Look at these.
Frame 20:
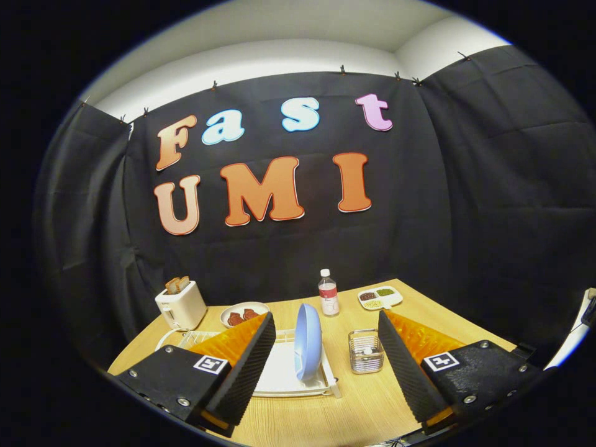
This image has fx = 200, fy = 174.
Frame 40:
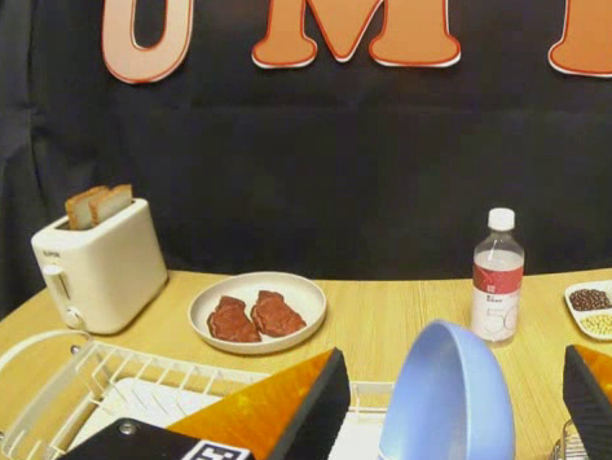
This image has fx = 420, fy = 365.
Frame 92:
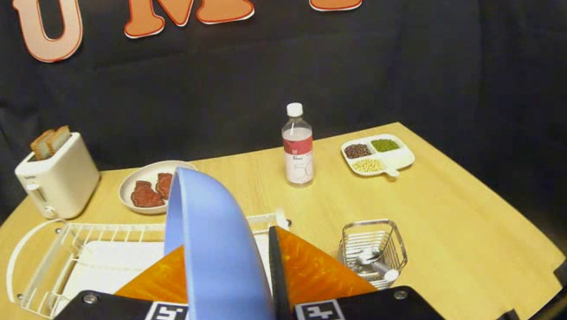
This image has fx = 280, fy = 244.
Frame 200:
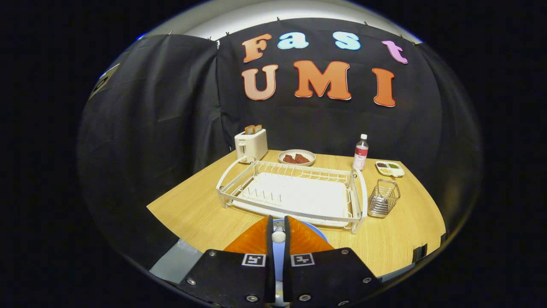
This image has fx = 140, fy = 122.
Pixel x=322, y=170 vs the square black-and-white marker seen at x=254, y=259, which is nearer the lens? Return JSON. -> {"value": "square black-and-white marker seen at x=254, y=259"}
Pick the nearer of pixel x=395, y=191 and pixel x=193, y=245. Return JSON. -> {"value": "pixel x=193, y=245"}
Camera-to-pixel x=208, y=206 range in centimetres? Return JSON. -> {"value_cm": 39.9}
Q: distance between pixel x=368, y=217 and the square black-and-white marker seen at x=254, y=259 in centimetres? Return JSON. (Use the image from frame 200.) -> {"value_cm": 39.6}
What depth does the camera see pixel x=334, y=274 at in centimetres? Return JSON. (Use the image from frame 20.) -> {"value_cm": 83.4}
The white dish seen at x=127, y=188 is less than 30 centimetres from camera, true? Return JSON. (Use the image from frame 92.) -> {"value": false}
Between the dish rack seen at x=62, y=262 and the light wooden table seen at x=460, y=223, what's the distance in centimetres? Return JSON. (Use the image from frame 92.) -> {"value_cm": 71.0}
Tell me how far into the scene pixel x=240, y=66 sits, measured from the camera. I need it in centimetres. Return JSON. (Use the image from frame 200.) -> {"value_cm": 79.9}
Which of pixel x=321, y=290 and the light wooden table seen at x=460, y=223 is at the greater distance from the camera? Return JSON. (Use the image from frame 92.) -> {"value": "light wooden table seen at x=460, y=223"}
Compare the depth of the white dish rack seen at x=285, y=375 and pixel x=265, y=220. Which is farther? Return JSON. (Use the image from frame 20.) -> {"value": "pixel x=265, y=220"}
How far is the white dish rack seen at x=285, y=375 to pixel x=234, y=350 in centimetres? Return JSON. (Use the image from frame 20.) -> {"value_cm": 40.6}
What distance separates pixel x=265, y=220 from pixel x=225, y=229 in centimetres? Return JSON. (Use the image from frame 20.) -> {"value_cm": 18.4}
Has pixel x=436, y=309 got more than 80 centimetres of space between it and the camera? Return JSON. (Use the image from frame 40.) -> {"value": false}
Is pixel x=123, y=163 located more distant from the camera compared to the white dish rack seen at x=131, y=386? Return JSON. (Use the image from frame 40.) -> {"value": true}
